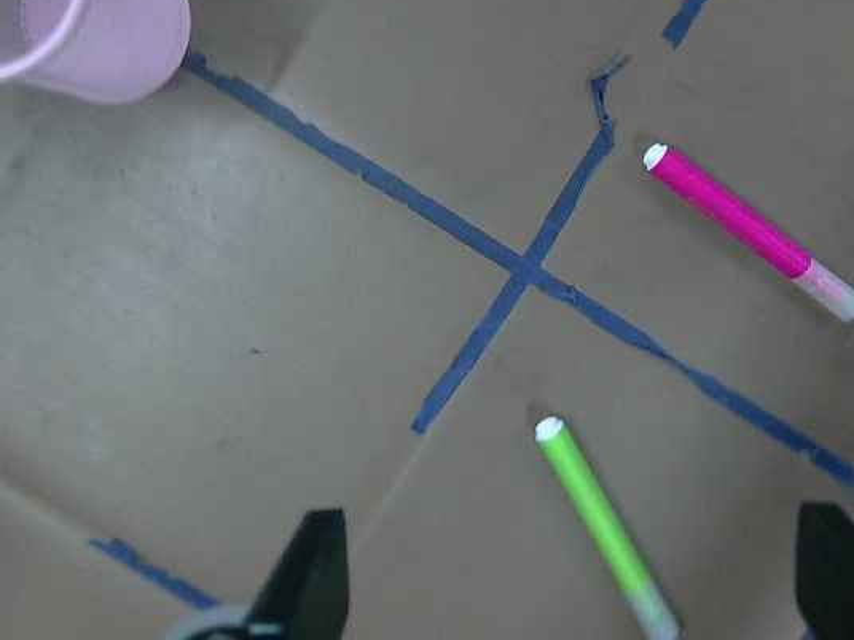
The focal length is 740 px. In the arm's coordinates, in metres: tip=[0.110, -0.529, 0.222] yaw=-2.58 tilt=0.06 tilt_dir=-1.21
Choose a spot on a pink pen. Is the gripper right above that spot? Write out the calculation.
Pink pen: pixel (663, 161)
Where the gripper would land: (533, 356)
Offset right in the picture ≈ 0.065 m
Offset up in the picture ≈ 0.097 m
Picture right, in the arm's axes = (cos(yaw), sin(yaw)) = (cos(-2.58), sin(-2.58)) = (-0.846, -0.533)
Picture up, in the arm's axes = (-sin(yaw), cos(yaw)) = (0.533, -0.846)
Move = offset right × picture right + offset up × picture up = 0.065 × (-0.846, -0.533) + 0.097 × (0.533, -0.846) = (-0.003, -0.117) m
Target = tip + move = (0.110, -0.529) + (-0.003, -0.117) = (0.107, -0.646) m
Length of the move = √((-0.003)² + (-0.117)²) = 0.117 m
Lined up (within 0.02 m)? 0.117 ≥ 0.02, so no
